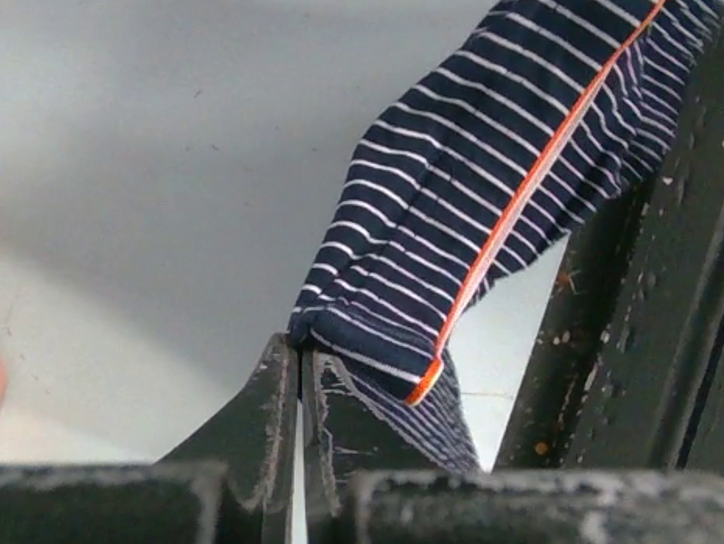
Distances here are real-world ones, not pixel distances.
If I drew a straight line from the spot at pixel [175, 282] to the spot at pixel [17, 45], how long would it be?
7.7 inches.
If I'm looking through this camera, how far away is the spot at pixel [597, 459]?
14.9 inches.
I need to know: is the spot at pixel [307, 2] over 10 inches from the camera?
Yep.
